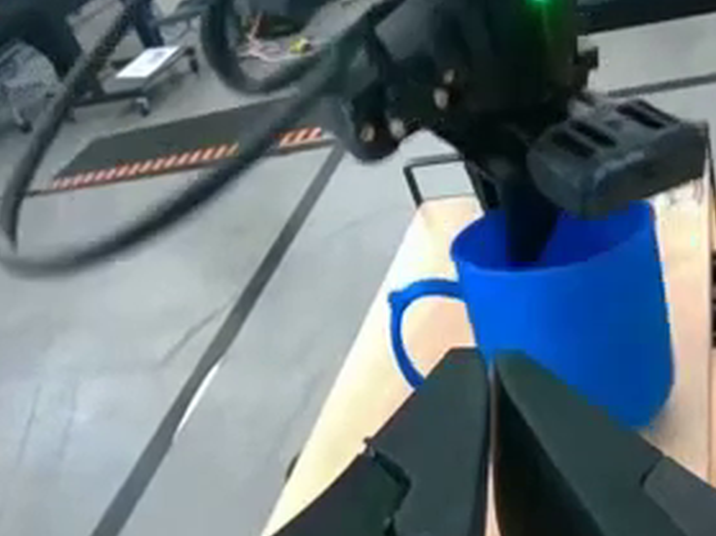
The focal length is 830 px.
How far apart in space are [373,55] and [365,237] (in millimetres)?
2682

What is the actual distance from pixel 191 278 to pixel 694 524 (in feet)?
10.42

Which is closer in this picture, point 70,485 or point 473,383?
point 473,383

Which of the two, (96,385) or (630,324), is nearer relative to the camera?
(630,324)

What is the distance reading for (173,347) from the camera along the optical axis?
9.265 feet

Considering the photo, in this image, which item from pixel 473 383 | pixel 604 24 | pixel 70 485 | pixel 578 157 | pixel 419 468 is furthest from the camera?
pixel 70 485

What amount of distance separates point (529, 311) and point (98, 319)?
2998 millimetres

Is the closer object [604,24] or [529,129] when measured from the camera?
[529,129]

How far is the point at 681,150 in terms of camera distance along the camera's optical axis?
27.8 centimetres

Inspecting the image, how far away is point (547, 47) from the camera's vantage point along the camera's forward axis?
30.3 cm

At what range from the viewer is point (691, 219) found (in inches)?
18.10

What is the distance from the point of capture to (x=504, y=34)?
297mm

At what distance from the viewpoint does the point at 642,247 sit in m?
0.33

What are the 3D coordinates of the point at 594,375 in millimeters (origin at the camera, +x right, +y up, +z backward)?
(98, -45, -342)

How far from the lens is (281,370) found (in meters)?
2.51

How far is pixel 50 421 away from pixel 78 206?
1.60 meters

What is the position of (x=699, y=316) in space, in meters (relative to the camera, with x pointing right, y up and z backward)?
(0.169, -0.024, -0.403)

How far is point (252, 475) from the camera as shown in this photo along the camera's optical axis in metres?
2.18

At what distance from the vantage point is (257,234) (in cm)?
326.0

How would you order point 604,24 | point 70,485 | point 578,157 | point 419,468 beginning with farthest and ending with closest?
point 70,485 → point 604,24 → point 578,157 → point 419,468

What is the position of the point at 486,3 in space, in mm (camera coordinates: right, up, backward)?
(46, 95, -293)

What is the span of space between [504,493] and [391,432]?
18 millimetres

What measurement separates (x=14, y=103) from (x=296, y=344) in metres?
3.52
